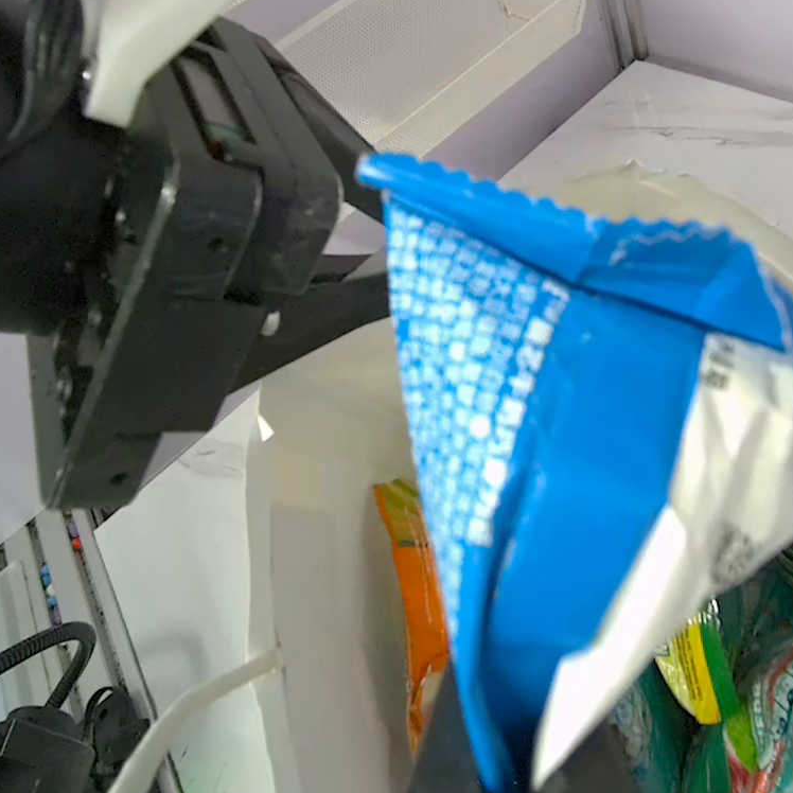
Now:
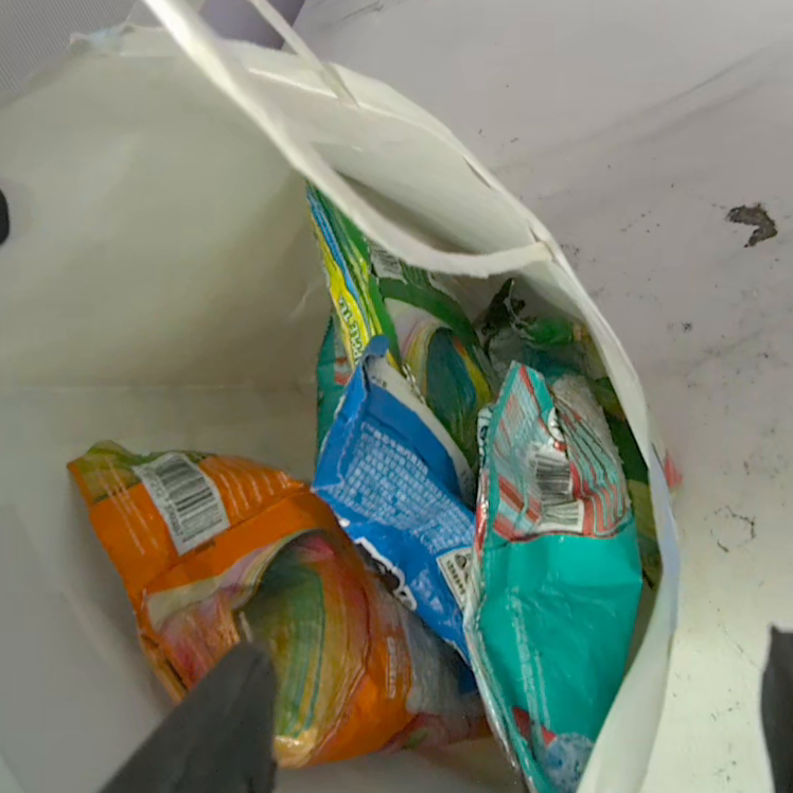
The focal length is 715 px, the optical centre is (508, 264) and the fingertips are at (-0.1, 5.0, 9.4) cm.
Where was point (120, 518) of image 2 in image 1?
[420, 577]
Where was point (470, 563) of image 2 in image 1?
out of view
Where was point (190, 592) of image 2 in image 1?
[446, 684]
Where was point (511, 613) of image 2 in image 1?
out of view
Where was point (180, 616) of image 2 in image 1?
[434, 706]
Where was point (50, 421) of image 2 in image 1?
[372, 440]
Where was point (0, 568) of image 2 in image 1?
[323, 579]
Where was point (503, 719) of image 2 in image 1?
out of view
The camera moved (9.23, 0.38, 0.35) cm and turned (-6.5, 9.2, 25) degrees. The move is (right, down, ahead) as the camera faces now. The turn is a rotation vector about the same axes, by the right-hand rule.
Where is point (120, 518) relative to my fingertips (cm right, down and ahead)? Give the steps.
In image 1: (420, 577)
Lens distortion: small
With the camera's turn undone = (420, 577) rotated by (6.5, -9.2, -25) degrees = (432, 523)
Parallax in x = 432 - 120 = 312 px
Pixels from centre = 432 - 508 = -76 px
Depth = (focal length × move right - pixels from centre × move ahead) / parallax = (715 × 9.23 - (-76) × 0.35) / 312 = (6599.45 - (-26.6)) / 312 = 6626.05 / 312 = 21.2 cm
Right of the camera ≈ -11.5 cm
Down from the camera ≈ 7.1 cm
Offset = (right, down, depth) - fingertips = (-11.5, 7.1, 21.2) - (-0.1, 5.0, 9.4) = (-11.4, 2.1, 11.8) cm
Would the fingertips close on that exact spot? no
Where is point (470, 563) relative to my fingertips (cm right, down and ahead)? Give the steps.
In image 1: out of view, so can't triangulate
Depth ≈ 23.5 cm
Right of the camera ≈ -1.3 cm
Down from the camera ≈ 9.2 cm
Offset = (right, down, depth) - fingertips = (-1.3, 9.2, 23.5) - (-0.1, 5.0, 9.4) = (-1.2, 4.2, 14.1) cm
Would the fingertips close on that exact spot? no
